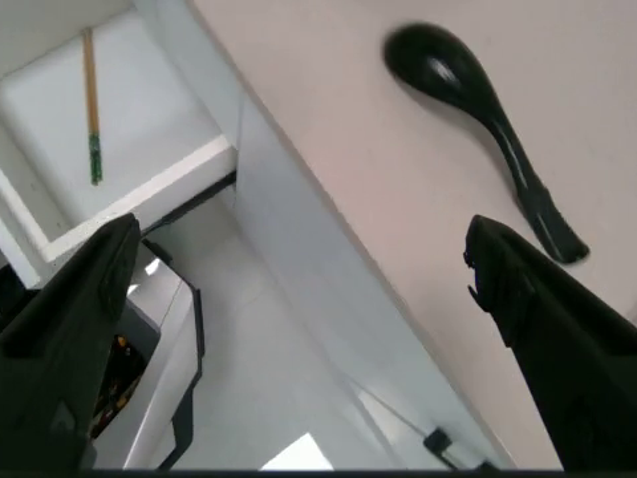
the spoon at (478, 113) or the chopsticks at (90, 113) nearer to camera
the spoon
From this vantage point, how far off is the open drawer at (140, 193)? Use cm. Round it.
48 cm
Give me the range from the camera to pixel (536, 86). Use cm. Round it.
28 cm
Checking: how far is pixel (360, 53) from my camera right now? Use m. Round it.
0.25 m
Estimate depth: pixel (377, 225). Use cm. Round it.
25 cm
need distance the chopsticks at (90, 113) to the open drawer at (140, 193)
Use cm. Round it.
21 cm
